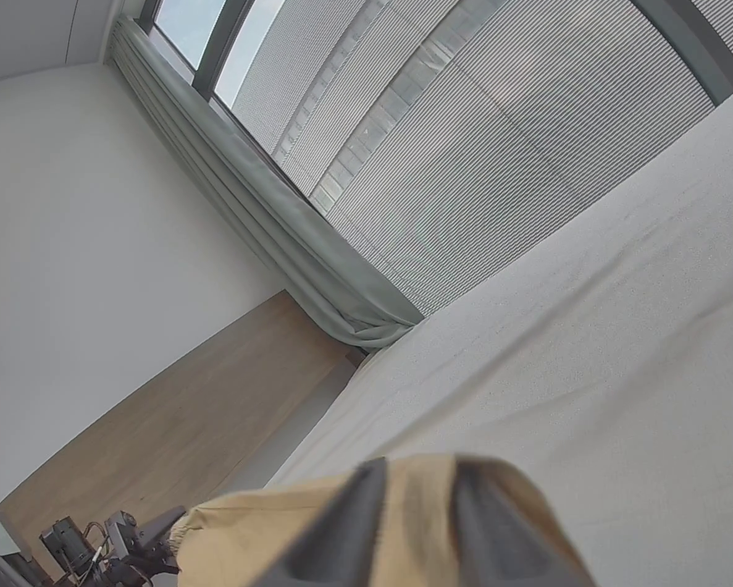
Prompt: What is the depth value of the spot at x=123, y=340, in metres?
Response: Looks like 0.973 metres.

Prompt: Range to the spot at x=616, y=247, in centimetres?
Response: It's about 40.7 centimetres away.

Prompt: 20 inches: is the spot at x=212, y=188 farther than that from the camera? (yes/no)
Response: yes

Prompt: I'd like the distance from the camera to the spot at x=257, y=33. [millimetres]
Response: About 1137 millimetres.

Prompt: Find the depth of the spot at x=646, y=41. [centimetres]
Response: The depth is 54.1 centimetres.

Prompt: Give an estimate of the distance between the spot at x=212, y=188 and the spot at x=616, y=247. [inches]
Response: That's roughly 58.8 inches.

